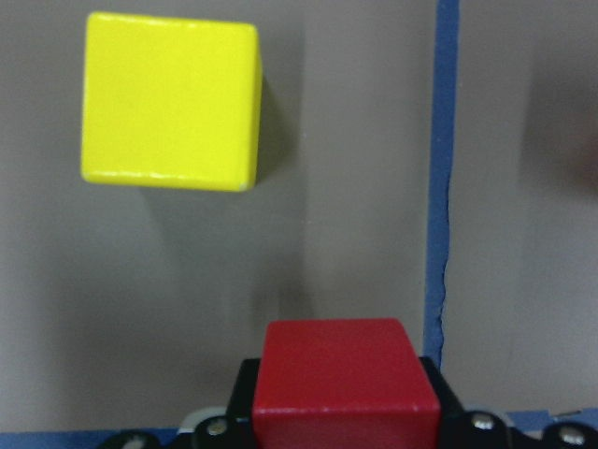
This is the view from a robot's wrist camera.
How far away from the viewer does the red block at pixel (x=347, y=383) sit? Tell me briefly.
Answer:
The red block at pixel (x=347, y=383) sits 11.9cm from the camera.
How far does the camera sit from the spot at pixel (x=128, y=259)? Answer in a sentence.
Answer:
From where the picture was taken, the spot at pixel (x=128, y=259) is about 17.9cm away.
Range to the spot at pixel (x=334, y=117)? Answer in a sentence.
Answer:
Along the camera's viewing axis, the spot at pixel (x=334, y=117) is 17.8cm out.
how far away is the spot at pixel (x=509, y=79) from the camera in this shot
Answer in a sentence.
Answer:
In camera coordinates, the spot at pixel (x=509, y=79) has a depth of 18.3cm.
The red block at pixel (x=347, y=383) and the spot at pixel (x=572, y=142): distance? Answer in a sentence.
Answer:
The distance of the red block at pixel (x=347, y=383) from the spot at pixel (x=572, y=142) is about 14.7cm.
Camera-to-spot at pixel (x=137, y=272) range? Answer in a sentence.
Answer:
Relative to the camera, the spot at pixel (x=137, y=272) sits at a depth of 17.9cm.
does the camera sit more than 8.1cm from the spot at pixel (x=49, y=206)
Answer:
Yes
